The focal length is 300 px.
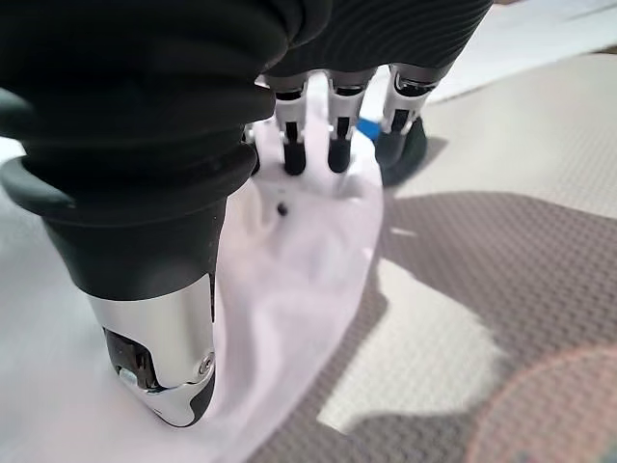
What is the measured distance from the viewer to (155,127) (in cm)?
4.8

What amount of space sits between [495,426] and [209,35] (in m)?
0.158

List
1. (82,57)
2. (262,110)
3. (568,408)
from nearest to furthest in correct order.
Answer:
(82,57), (262,110), (568,408)

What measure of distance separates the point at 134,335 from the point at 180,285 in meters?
0.018

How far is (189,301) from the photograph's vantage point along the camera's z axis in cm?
7.5

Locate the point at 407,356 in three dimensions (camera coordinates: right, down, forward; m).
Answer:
(0.051, 0.050, 0.139)

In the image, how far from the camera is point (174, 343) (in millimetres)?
79

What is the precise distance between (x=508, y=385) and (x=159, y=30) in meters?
0.164

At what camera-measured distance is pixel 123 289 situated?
66 mm

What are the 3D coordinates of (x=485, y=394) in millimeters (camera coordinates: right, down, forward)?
(80, 62, 128)

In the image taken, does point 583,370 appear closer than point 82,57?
No

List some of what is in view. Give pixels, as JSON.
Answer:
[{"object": "white fabric", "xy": [288, 290]}]

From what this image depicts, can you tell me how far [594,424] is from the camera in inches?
4.50

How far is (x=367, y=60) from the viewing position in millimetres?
98

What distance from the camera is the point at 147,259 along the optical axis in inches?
2.47

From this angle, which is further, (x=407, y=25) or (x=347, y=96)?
(x=347, y=96)

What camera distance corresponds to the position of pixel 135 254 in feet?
0.201
